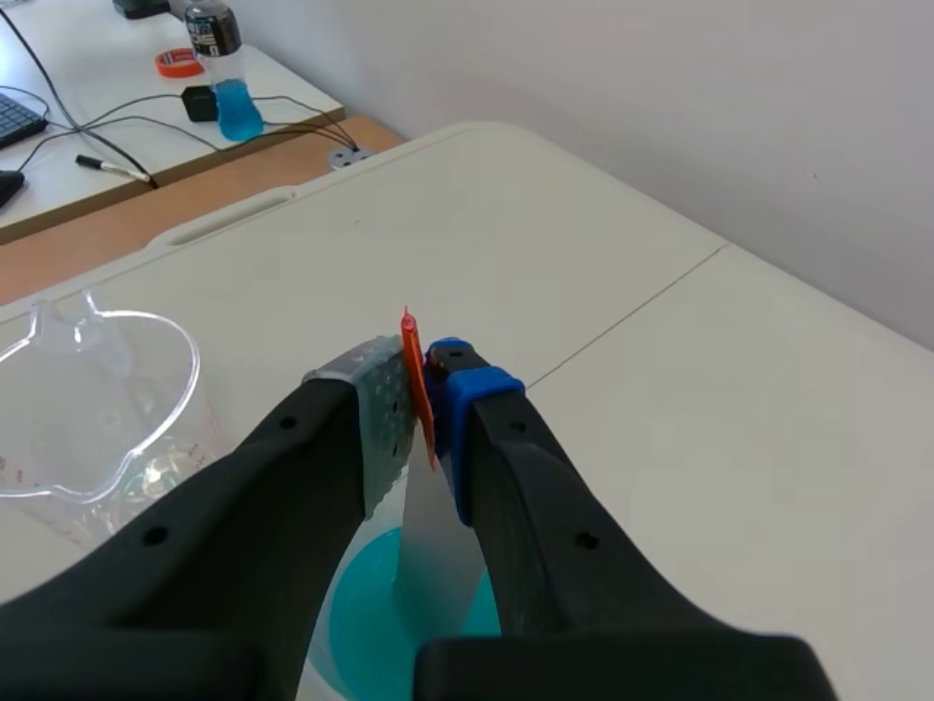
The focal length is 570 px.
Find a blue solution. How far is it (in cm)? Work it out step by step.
Pixel: (238, 116)
Edges: (219, 118), (252, 101)
Size in the image = √((252 − 219)² + (118 − 101)²) = 37 px
Real size ≈ 5.9 cm
Depth = focal length × real size ÷ size in the image = 570 × 5.9 ÷ 37 = 90.9 cm
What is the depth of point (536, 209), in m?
0.450
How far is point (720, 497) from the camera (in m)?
0.291
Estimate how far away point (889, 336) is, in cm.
36.2
